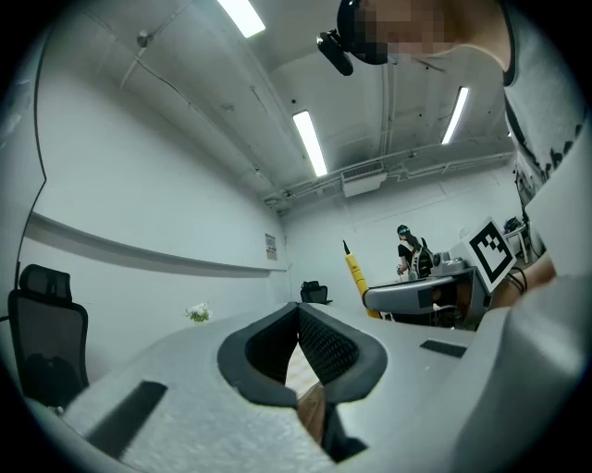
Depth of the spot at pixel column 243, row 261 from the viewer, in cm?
Close to 206.5 centimetres.
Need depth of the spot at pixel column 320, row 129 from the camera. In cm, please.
It's about 203.1 centimetres away.
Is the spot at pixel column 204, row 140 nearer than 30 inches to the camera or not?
No
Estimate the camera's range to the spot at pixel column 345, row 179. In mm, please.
Around 2654 millimetres.
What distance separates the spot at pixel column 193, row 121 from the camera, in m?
1.309 metres.
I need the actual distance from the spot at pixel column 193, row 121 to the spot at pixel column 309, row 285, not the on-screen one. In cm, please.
Approximately 311.4 centimetres.
